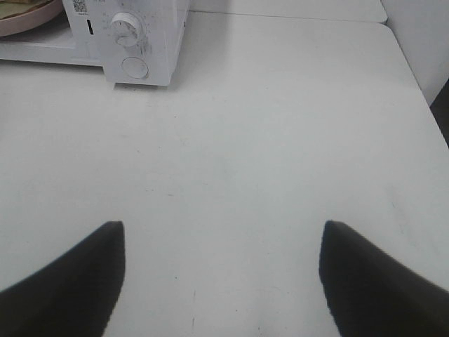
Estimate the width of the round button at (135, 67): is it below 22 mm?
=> no
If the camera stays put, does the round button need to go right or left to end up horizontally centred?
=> right
